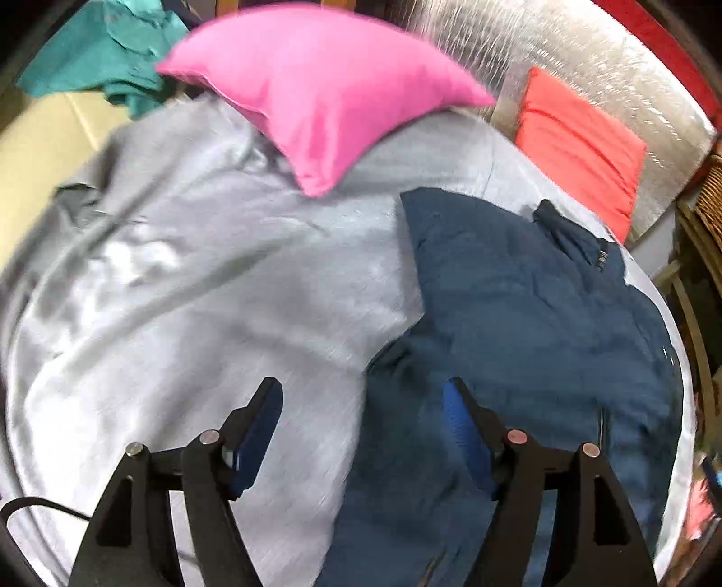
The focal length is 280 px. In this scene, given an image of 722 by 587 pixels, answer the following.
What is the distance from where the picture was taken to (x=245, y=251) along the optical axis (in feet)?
0.711

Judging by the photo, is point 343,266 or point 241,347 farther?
point 343,266

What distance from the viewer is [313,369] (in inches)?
7.07

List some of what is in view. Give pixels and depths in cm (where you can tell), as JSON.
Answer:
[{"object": "pink pillow", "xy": [325, 90], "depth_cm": 19.2}, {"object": "silver foil panel", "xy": [541, 59]}, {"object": "coral cushion", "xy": [582, 144]}, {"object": "dark blue garment", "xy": [533, 316], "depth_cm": 17.5}, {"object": "grey blanket", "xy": [194, 280], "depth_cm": 19.1}, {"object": "teal garment", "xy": [105, 52]}]

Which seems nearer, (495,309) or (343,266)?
(495,309)

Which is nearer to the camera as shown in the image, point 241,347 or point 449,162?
point 241,347

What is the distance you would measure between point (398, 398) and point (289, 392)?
0.227 feet

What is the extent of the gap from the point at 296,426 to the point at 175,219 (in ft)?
0.793

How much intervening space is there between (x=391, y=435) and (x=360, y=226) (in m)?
0.185

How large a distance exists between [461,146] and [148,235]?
0.410 m

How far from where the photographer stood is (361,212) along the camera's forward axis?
264 millimetres

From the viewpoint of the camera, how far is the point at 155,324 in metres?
0.167

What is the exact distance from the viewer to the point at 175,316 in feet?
0.569

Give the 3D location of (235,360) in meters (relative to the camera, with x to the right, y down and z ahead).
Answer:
(-0.084, 0.034, 0.171)

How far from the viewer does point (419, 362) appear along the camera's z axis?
0.177 m

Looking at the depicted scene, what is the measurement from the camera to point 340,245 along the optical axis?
23.9cm

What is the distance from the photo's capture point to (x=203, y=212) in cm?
24.2

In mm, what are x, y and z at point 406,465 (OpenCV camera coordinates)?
(27, 91, 143)
